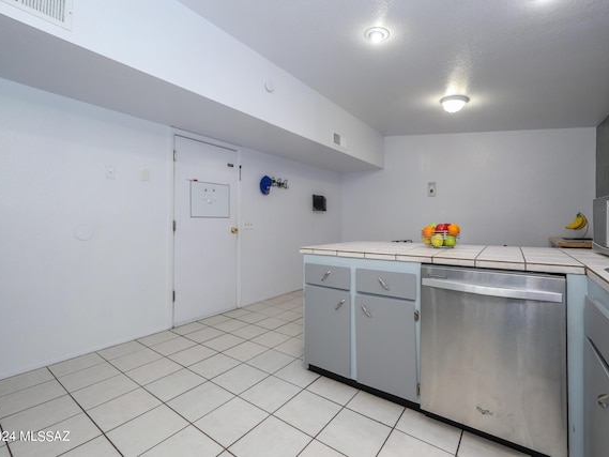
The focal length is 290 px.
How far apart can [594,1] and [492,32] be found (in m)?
0.55

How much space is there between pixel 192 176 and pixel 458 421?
3088 mm

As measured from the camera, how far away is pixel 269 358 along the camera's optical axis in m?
2.34

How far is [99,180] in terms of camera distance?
2.55m

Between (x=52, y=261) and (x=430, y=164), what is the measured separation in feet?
15.7

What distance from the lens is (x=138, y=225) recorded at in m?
2.81

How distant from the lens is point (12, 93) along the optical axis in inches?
84.3

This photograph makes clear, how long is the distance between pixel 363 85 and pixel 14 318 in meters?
3.52

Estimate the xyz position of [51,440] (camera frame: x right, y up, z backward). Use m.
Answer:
(-1.26, -1.06, -1.52)

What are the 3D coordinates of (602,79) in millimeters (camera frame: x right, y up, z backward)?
(2797, 1397, -2565)

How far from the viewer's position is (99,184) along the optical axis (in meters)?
2.55

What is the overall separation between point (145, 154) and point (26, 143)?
81 centimetres

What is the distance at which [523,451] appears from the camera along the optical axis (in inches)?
51.4

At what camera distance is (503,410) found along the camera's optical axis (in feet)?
4.31

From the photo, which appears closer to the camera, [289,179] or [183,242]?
[183,242]

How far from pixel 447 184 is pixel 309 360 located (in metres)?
3.71

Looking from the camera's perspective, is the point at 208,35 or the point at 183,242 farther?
the point at 183,242

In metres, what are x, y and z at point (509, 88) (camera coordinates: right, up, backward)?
(2.11, 1.44, -2.85)

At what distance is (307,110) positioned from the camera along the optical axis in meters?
3.10

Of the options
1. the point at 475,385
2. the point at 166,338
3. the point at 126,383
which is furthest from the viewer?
the point at 166,338

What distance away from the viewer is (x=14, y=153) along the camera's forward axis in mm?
2160

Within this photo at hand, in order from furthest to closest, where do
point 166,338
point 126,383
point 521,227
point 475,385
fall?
point 521,227, point 166,338, point 126,383, point 475,385

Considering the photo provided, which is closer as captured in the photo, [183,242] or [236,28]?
[236,28]
